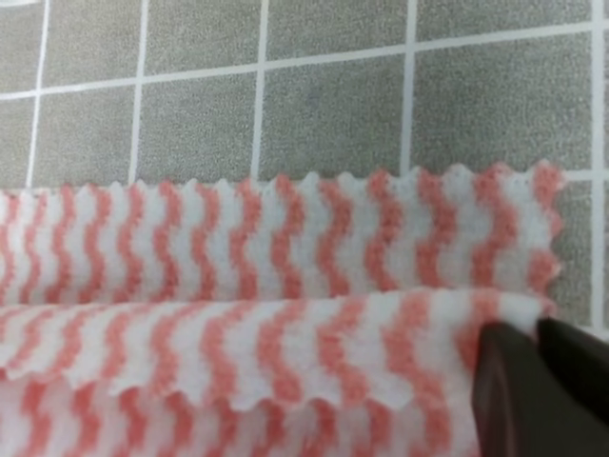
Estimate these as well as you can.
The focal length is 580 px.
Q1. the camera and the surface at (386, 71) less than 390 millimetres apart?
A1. Yes

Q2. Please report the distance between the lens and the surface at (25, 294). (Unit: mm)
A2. Around 213 millimetres.

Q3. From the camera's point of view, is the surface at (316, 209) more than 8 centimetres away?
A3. Yes

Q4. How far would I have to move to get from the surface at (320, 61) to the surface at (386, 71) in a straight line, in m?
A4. Around 0.022 metres, point to point.

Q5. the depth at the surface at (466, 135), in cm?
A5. Somewhere near 15.8 centimetres.

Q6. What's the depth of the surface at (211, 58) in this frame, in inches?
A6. 7.7 inches from the camera.

